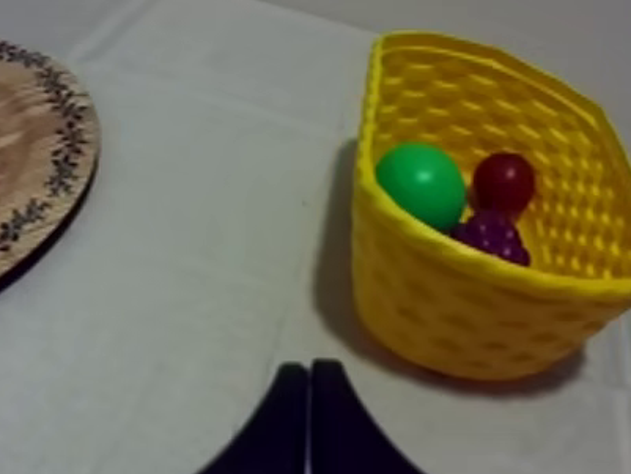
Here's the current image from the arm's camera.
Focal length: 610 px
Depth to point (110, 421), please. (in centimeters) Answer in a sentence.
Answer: The photo places point (110, 421) at a depth of 26.1 cm.
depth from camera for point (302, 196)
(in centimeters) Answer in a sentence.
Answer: The distance between the lens and point (302, 196) is 39.9 cm.
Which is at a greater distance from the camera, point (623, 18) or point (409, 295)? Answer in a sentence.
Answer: Of point (623, 18) and point (409, 295), the one with the larger depth is point (623, 18).
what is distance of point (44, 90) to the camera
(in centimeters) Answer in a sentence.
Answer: The distance between the lens and point (44, 90) is 40.1 cm.
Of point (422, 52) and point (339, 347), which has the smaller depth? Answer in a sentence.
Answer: Of point (422, 52) and point (339, 347), the lower depth value goes to point (339, 347).
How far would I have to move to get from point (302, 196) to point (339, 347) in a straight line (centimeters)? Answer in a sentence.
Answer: The 3D distance between point (302, 196) and point (339, 347) comes to 11.7 cm.
